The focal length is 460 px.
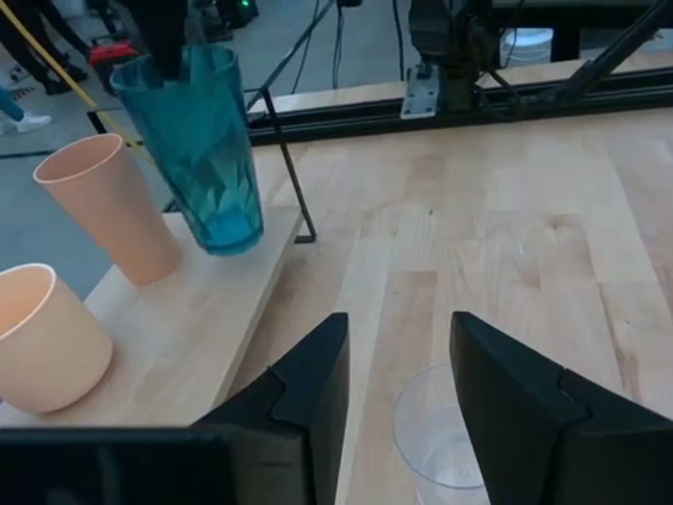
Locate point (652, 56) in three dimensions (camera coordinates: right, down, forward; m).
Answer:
(0.459, -0.284, 0.632)

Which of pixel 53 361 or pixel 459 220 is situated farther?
pixel 459 220

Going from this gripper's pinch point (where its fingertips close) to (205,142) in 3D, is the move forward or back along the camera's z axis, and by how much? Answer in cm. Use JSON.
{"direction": "forward", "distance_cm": 22.6}

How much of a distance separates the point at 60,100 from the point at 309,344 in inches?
201.35

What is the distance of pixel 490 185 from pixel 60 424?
0.467 m

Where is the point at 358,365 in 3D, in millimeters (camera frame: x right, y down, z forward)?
(19, 95, 380)

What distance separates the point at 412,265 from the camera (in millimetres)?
451

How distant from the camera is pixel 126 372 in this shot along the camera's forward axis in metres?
0.376

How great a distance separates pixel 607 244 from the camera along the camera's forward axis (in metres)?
0.407

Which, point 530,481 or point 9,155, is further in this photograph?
point 9,155

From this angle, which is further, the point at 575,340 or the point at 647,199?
the point at 647,199

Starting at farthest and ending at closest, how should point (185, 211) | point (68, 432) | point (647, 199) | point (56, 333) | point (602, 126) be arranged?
point (602, 126) → point (647, 199) → point (185, 211) → point (56, 333) → point (68, 432)

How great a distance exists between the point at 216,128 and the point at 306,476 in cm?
30.8

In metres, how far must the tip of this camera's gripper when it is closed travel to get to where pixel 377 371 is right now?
0.275

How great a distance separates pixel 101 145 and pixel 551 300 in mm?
421

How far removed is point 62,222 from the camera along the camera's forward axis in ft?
8.442

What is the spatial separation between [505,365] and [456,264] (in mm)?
373

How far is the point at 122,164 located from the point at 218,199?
0.323 feet

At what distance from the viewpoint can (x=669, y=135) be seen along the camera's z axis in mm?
502

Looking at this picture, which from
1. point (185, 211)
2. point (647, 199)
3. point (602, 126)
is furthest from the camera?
point (602, 126)

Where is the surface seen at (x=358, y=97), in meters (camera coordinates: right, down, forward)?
(0.037, -0.256, 0.752)

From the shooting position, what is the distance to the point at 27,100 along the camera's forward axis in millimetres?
4388

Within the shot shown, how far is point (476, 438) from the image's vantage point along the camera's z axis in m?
0.088

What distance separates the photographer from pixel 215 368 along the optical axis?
35.8 centimetres

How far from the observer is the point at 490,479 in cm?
8.2

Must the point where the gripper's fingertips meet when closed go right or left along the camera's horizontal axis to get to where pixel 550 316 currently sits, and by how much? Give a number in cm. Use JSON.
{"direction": "right", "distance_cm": 16.2}

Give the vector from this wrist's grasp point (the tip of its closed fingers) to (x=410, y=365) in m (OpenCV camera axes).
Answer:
(0.045, 0.072, 0.259)
